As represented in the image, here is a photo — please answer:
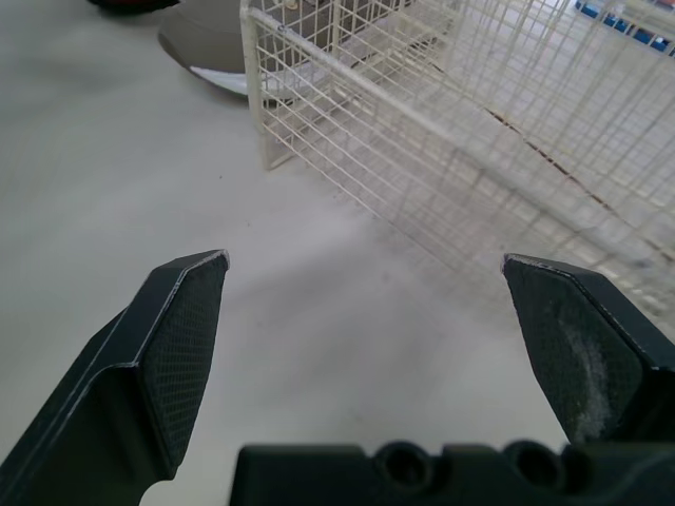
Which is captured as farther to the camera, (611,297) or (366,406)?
(366,406)

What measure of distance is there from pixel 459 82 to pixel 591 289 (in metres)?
0.28

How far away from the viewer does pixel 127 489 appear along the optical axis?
0.06 metres

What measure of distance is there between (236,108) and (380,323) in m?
0.18

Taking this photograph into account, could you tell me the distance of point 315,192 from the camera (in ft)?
0.81

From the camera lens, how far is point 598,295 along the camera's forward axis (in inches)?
2.80

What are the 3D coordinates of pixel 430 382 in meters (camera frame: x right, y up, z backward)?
(0.042, -0.059, -0.188)

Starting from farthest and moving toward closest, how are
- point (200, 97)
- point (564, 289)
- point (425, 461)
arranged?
1. point (200, 97)
2. point (564, 289)
3. point (425, 461)

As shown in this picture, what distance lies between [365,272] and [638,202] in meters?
0.19

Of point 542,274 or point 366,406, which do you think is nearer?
point 542,274

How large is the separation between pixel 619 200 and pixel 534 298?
0.751 ft

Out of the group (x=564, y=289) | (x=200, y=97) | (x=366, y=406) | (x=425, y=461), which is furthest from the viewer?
(x=200, y=97)

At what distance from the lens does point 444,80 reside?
0.31 m

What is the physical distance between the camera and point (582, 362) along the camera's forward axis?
7.2 centimetres

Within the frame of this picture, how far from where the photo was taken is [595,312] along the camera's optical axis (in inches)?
2.70

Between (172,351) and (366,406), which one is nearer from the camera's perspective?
(172,351)

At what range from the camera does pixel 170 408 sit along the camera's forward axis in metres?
0.07

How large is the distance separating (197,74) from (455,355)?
24.7 cm

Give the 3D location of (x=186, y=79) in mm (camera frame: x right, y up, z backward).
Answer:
(-109, 124, -292)

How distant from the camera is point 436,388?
0.613 feet

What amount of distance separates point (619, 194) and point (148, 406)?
30.1 cm

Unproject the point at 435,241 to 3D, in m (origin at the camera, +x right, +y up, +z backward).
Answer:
(0.053, 0.006, -0.228)

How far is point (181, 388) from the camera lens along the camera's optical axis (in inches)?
2.83
